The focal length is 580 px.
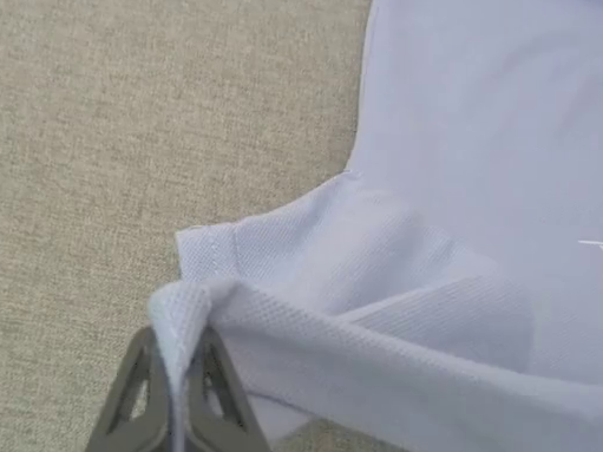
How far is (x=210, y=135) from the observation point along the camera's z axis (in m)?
0.22

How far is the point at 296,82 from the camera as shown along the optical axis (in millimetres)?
248

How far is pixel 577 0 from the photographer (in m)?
0.34

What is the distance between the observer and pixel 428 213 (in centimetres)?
23.2

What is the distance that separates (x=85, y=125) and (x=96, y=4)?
0.07 metres

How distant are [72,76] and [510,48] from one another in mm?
206

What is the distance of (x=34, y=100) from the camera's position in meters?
0.20

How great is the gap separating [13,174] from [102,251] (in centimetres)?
4.2

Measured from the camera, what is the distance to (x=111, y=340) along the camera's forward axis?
0.18m

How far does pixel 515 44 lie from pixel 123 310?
0.757ft

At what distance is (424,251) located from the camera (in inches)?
8.33

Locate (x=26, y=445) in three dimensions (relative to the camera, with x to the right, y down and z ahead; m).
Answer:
(-0.080, 0.065, 0.157)

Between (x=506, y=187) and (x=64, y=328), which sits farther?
(x=506, y=187)

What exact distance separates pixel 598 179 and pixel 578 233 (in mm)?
35

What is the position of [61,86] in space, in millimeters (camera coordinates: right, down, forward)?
(-90, -53, 210)

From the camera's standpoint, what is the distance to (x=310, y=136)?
235mm

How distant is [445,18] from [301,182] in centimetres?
13.0

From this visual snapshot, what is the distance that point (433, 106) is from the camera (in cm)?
26.5

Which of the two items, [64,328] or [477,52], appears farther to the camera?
[477,52]

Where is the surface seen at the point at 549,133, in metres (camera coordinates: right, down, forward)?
(0.107, -0.040, 0.282)
